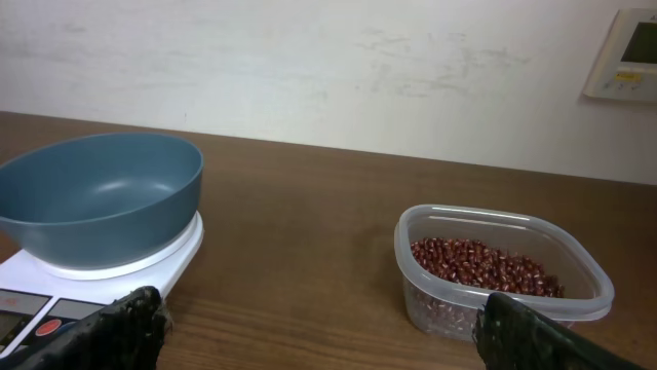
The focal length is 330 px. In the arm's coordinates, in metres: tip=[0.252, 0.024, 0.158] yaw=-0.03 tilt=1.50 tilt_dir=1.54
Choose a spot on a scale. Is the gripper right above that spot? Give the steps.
Scale: at (51, 294)
Going straight down, the gripper lands: below the picture
Gap right in the picture ~ -0.219 m
Gap up in the picture ~ 0.126 m
Picture right, in the arm's axes = (cos(yaw), sin(yaw)) = (cos(-0.03), sin(-0.03)) = (1.000, -0.030)
Picture up, in the arm's axes = (-sin(yaw), cos(yaw)) = (0.030, 1.000)
Move = gap right * picture right + gap up * picture up = -0.219 * (1.000, -0.030) + 0.126 * (0.030, 1.000) = (-0.215, 0.133) m
Goal = tip + move = (0.252, 0.024) + (-0.215, 0.133) = (0.037, 0.157) m
Length of the move = sqrt((-0.215)**2 + 0.133**2) = 0.253 m
Lined up (within 0.02 m)? 0.253 >= 0.02, so no
